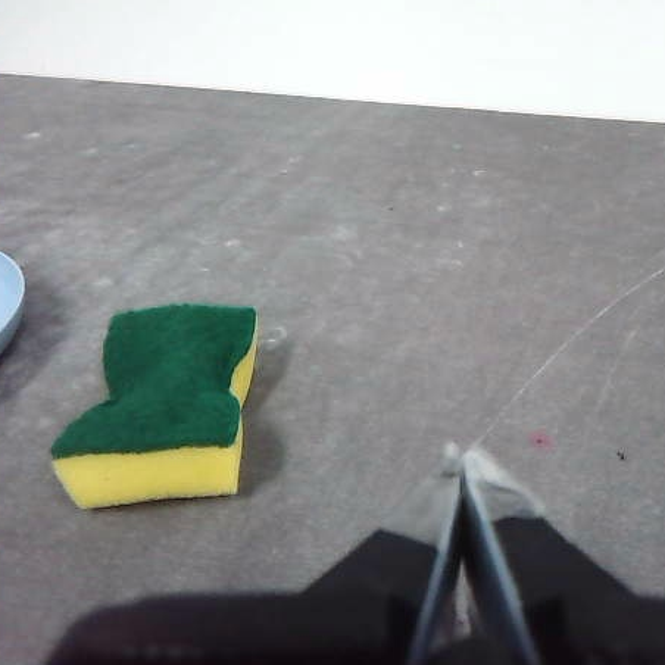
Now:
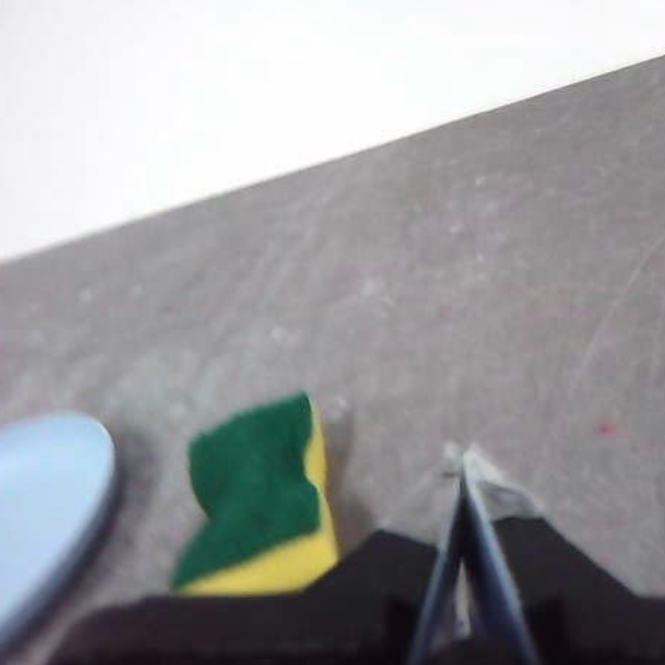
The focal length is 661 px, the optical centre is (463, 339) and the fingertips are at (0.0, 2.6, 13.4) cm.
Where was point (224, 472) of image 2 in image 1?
[143, 357]
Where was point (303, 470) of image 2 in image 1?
[230, 382]
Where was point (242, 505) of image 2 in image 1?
[154, 395]
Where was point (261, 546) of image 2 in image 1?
[167, 442]
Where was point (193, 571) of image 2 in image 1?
[82, 445]
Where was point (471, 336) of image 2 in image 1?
[432, 313]
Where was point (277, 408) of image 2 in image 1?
[220, 314]
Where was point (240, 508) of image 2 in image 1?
[152, 397]
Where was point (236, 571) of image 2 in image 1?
[130, 458]
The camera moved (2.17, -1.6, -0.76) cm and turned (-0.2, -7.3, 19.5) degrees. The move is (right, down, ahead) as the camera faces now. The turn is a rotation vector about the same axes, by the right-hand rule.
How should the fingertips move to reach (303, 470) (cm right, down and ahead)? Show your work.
In image 1: (230, 382)
Lens distortion: small
Without the rotation = (230, 382) rotated by (0.2, 7.3, -19.5) degrees = (346, 437)
Disparity in x = 346 - 303 = 43 px
Pixels from centre = 346 - 463 = -117 px
Depth = (focal length × move right - pixels from centre × move ahead) / disparity = (661 × 2.17 - (-117) × (-0.76)) / 43 = (1434.37 - 88.92) / 43 = 1345.45 / 43 = 31.3 cm
Right of the camera = (x - centre x) × depth / focal length = (303 - 463) × 31.3 / 661 = -7.6 cm
Down from the camera = (y - centre y) × depth / focal length = (470 - 339) × 31.3 / 661 = 6.2 cm
From the fingertips = (right, down, depth) - fingertips = (-7.6, 6.2, 31.3) - (0.0, 2.6, 13.4) = (-7.6, 3.6, 17.9) cm
Between the fingers? no
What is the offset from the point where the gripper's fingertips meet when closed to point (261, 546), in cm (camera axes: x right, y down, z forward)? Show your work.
In image 1: (167, 442)
Lens distortion: small
Without the rotation = (167, 442) rotated by (0.2, 7.3, -19.5) degrees = (310, 510)
Disparity in x = 310 - 261 = 49 px
Pixels from centre = 310 - 463 = -153 px
Depth = (focal length × move right - pixels from centre × move ahead) / disparity = (661 × 2.17 - (-153) × (-0.76)) / 49 = (1434.37 - 116.28) / 49 = 1318.09 / 49 = 26.9 cm
Right of the camera = (x - centre x) × depth / focal length = (261 - 463) × 26.9 / 661 = -8.2 cm
Down from the camera = (y - centre y) × depth / focal length = (546 - 339) × 26.9 / 661 = 8.4 cm
From the fingertips = (right, down, depth) - fingertips = (-8.2, 8.4, 26.9) - (0.0, 2.6, 13.4) = (-8.2, 5.8, 13.5) cm
Between the fingers? no
